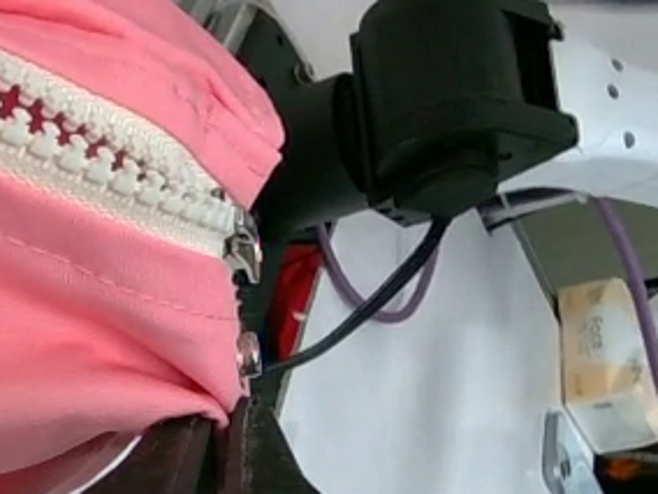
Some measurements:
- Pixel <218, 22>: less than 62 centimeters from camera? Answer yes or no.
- yes
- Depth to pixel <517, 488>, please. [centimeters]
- approximately 69.5 centimeters
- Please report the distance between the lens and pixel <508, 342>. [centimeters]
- approximately 75.1 centimeters
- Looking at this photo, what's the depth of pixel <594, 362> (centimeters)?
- approximately 84.2 centimeters
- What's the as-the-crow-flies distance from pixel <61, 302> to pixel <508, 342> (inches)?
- approximately 25.8 inches
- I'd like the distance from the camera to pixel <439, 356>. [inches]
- approximately 24.3 inches
